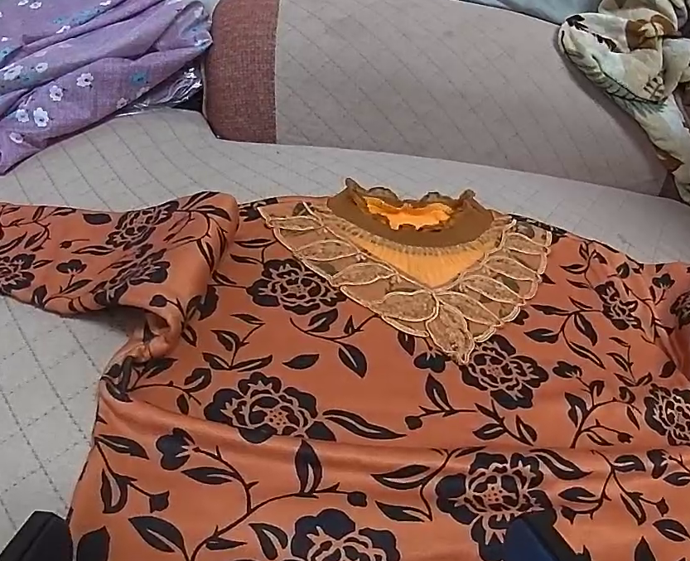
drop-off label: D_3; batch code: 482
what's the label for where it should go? the label is D_3
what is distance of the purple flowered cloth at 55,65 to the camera The depth is 0.574 m.
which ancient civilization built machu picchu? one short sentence machu picchu was built by the inca.
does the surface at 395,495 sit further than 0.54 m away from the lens no
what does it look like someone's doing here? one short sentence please it looks like a garment is being laid out on a sofa, probably to be folded.
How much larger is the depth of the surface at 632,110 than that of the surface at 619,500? 0.393 m more distance.
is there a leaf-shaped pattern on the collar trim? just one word yes
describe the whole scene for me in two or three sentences an orange top or dress with a dark floral print and a lacy collar is spread out on a light, quilted-looking sofa. a purple flowered cloth is bunched up at the top left, and a cream patterned cloth hangs at the top right. dark gripper tips poke in at the bottom edge.
